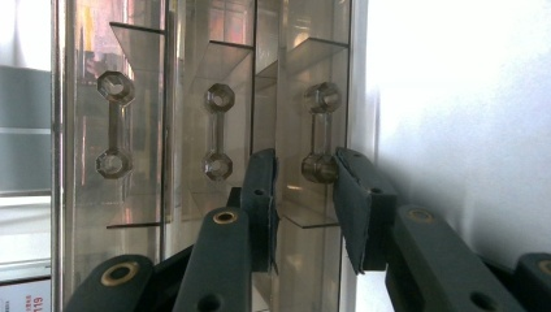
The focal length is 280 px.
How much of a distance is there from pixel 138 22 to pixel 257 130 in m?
0.049

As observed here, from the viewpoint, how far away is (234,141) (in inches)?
3.73

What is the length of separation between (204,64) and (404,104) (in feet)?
0.219

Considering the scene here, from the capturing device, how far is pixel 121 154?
94 millimetres

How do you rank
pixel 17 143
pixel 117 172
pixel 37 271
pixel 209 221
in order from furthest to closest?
pixel 17 143 → pixel 37 271 → pixel 117 172 → pixel 209 221

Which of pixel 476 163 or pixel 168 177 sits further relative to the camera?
pixel 168 177

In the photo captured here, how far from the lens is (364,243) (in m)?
0.070

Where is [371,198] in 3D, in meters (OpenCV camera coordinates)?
(0.023, 0.010, 0.067)

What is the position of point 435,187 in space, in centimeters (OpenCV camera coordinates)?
(4.6, 0.9, 8.1)

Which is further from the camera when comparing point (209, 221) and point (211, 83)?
point (211, 83)

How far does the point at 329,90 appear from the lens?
94 mm

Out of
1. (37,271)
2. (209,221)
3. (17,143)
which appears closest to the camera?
(209,221)

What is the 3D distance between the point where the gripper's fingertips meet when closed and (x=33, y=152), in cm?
177.7

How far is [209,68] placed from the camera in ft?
0.308

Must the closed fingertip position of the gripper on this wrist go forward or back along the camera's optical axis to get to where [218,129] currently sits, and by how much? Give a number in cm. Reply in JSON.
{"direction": "back", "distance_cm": 2.0}

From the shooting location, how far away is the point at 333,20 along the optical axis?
0.328ft

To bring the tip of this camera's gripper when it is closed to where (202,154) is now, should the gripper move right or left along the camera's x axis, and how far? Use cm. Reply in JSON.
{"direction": "left", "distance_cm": 3.4}

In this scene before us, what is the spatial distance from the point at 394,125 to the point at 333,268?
0.055 m

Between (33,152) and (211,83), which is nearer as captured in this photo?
(211,83)

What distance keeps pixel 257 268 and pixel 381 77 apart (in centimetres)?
7.6

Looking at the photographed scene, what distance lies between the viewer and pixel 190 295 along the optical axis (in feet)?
0.153

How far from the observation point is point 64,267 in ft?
0.265

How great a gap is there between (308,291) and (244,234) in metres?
0.054

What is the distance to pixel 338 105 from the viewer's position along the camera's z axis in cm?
9.8

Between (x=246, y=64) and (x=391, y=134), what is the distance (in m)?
0.055

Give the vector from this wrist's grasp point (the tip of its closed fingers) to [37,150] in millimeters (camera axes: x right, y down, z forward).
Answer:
(-1210, -38, 1293)

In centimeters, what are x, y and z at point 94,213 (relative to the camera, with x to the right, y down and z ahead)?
(-5.5, 1.8, 8.6)
